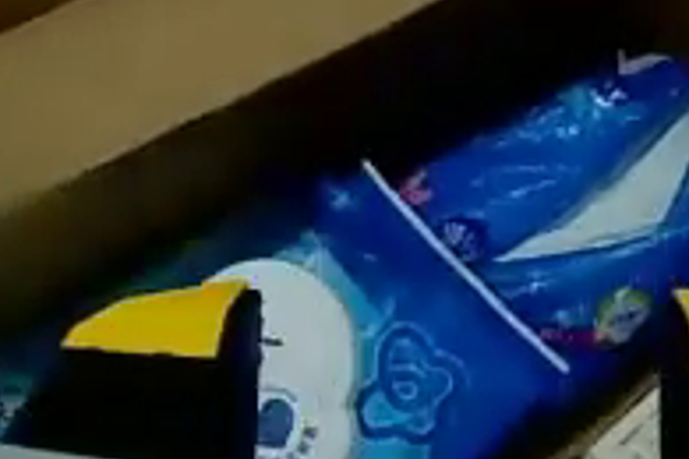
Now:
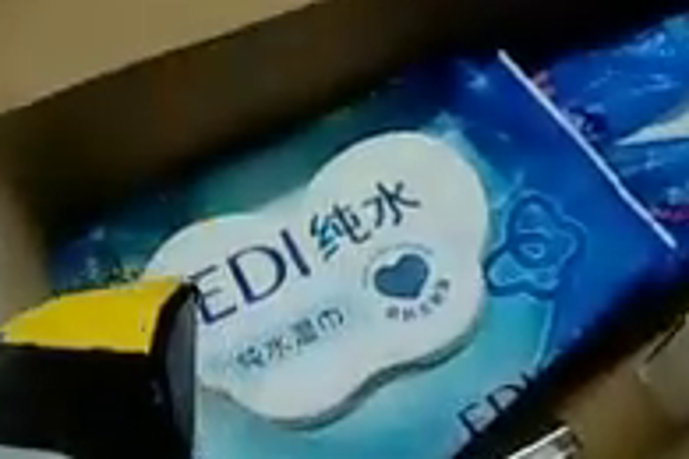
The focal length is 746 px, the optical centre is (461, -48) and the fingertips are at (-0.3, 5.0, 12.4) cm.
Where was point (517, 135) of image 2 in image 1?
[385, 257]
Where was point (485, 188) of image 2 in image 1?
[353, 319]
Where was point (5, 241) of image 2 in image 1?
out of view
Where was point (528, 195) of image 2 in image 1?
[398, 327]
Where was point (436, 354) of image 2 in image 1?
out of view
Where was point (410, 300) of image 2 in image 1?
[276, 449]
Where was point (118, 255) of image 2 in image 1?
out of view
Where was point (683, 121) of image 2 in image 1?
[576, 227]
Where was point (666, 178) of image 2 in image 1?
[553, 300]
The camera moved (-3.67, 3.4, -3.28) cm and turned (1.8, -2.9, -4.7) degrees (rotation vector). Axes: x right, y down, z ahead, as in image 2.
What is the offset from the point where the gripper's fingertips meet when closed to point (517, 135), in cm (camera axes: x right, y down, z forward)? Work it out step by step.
Same point in image 1: (385, 257)
Lens distortion: too large to triangulate
Depth by eye ~ 23.3 cm
Right of the camera ~ 1.8 cm
Down from the camera ~ 5.9 cm
From the fingertips = (right, down, depth) - fingertips = (1.8, 5.9, 23.3) - (-0.3, 5.0, 12.4) = (2.1, 0.9, 10.9) cm
Between the fingers? no
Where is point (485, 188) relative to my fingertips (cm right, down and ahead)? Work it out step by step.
Same point in image 1: (353, 319)
Lens distortion: too large to triangulate
Depth by eye ~ 22.1 cm
Right of the camera ~ 0.7 cm
Down from the camera ~ 7.3 cm
From the fingertips = (right, down, depth) - fingertips = (0.7, 7.3, 22.1) - (-0.3, 5.0, 12.4) = (1.0, 2.3, 9.7) cm
Between the fingers? no
